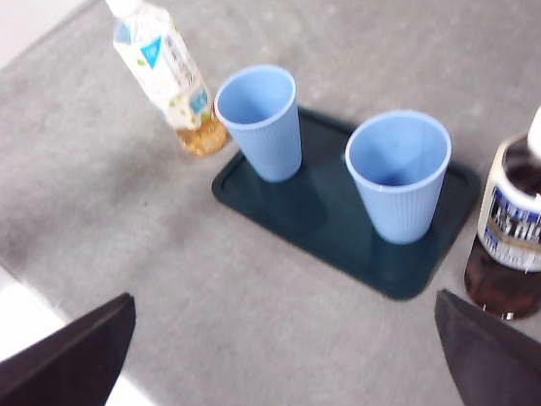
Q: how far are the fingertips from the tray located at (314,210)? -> approx 35.1 cm
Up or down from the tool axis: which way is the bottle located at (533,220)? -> Go down.
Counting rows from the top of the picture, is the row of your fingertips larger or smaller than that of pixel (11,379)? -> The row number is smaller for the fingertips.
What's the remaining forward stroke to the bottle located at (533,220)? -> I'd say 12.8 cm.
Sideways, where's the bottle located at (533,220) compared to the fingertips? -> From here, 14.2 cm right.
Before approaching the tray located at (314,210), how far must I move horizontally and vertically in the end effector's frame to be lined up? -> Shift 3.2 cm right and 11.0 cm down.
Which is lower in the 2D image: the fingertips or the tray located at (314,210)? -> In the 2D image, the fingertips appear lower than the tray located at (314,210).
